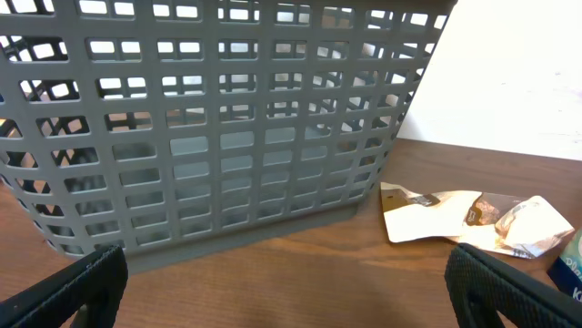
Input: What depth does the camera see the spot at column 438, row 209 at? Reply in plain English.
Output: The distance between the lens and the spot at column 438, row 209 is 32.4 centimetres.
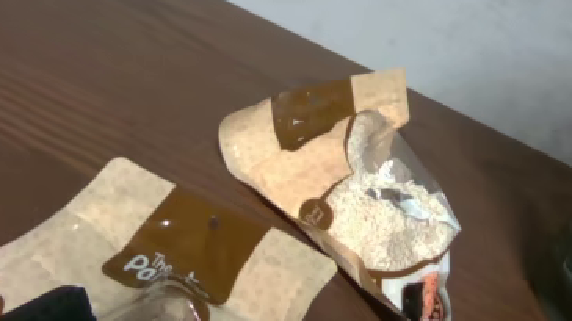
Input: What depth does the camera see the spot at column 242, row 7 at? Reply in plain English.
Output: The distance between the lens and the spot at column 242, row 7 is 60.5 centimetres.
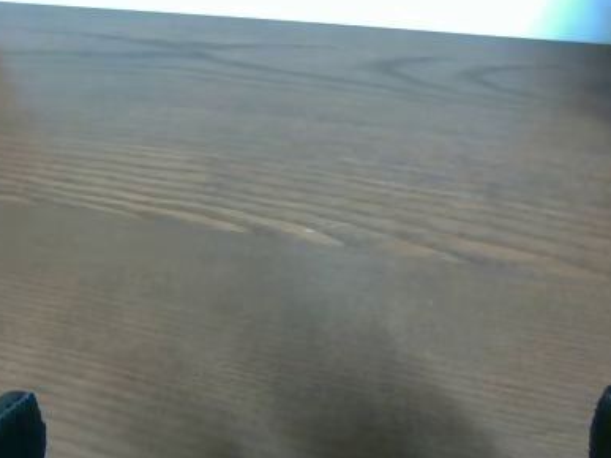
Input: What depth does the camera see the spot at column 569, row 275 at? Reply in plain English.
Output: The distance between the lens and the spot at column 569, row 275 is 30.7 centimetres.
